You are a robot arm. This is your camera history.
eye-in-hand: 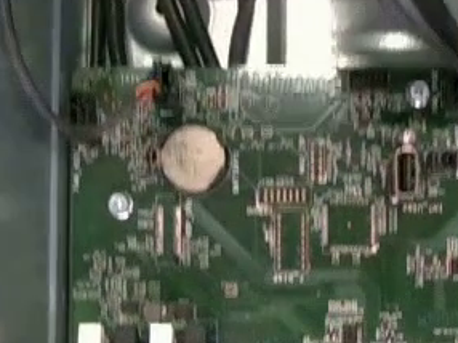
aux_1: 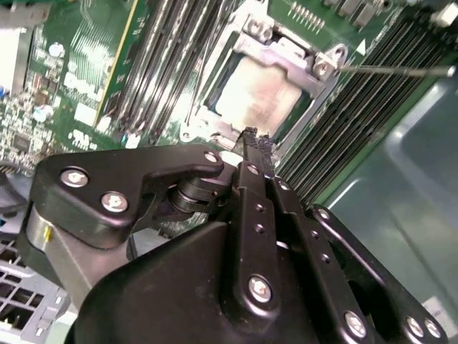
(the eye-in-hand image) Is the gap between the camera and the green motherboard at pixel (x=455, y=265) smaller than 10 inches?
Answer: yes
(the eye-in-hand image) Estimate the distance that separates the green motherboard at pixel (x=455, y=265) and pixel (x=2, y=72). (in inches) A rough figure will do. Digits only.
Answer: 6
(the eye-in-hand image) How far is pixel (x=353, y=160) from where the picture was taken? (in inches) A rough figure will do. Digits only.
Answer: 8
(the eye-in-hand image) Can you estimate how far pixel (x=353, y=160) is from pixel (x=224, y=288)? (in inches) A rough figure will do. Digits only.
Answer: 2
